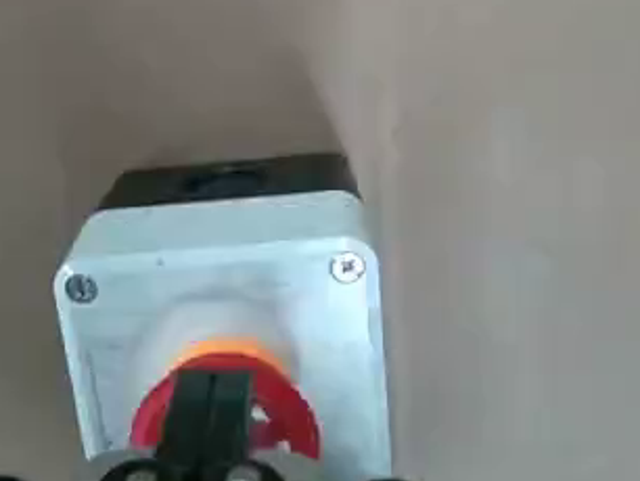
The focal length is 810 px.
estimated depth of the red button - 17 cm
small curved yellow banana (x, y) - not in frame
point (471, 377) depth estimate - 27 cm
